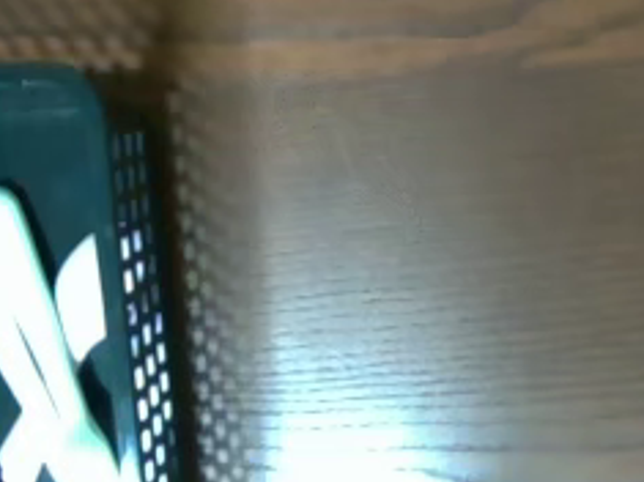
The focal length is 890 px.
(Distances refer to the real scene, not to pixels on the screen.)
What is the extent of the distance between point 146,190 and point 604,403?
0.209 m

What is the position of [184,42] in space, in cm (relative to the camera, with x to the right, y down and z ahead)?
(-5.5, -8.2, 37.2)

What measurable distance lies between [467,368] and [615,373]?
62 millimetres

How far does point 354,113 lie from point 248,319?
0.099m

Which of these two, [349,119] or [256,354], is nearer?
[349,119]

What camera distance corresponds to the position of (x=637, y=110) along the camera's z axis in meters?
0.345

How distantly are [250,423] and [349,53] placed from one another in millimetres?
165

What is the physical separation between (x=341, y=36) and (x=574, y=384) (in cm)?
17.5

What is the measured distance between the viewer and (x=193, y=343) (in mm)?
395

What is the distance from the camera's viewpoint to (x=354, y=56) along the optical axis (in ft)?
1.183

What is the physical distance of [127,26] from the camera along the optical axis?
37.4 centimetres

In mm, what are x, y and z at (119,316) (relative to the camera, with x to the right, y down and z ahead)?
(-69, 26, 321)

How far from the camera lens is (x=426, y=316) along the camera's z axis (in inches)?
14.77

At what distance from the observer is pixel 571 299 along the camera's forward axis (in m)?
0.363

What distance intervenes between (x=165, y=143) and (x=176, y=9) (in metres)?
0.056

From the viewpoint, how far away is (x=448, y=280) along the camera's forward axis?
0.371 meters

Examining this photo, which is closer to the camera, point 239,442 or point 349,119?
point 349,119

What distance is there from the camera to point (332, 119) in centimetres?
36.7

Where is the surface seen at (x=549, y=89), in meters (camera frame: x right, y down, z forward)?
(0.092, -0.061, 0.349)

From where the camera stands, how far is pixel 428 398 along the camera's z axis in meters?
0.381
